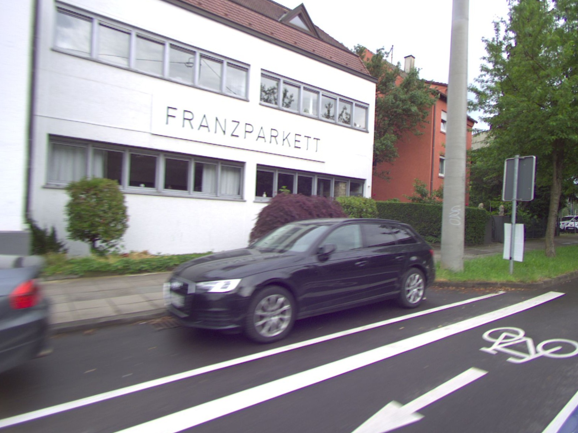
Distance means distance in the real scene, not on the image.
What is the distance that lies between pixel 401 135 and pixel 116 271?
18481mm

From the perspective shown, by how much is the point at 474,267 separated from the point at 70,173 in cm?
1211

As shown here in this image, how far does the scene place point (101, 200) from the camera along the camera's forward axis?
9465 mm

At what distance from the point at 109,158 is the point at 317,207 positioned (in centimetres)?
1128

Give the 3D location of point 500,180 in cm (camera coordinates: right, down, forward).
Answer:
(1303, -217, 2228)

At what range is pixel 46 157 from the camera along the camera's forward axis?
37.0 ft

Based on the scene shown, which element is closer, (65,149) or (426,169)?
(65,149)

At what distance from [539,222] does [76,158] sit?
82.0 ft

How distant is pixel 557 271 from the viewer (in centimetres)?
867

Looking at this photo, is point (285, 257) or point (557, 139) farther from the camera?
point (557, 139)

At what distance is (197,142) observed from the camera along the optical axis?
13.9 m

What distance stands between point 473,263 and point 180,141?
1032 cm

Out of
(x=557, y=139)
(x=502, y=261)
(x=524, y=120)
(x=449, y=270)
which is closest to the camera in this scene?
(x=449, y=270)

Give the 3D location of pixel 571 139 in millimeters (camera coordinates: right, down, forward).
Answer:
(8468, -2221, 10777)

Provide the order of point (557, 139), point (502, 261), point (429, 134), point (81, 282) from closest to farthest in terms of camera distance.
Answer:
point (81, 282)
point (502, 261)
point (557, 139)
point (429, 134)

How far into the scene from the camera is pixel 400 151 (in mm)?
23975

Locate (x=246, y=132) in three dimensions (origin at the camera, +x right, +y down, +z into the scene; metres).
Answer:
(-1.70, -3.26, 14.98)

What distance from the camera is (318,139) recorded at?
1717 centimetres

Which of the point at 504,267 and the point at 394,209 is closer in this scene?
the point at 504,267

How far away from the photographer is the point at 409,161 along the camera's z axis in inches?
922

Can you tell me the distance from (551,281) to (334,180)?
441 inches

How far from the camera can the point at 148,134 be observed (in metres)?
12.8

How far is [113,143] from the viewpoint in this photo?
1233 centimetres
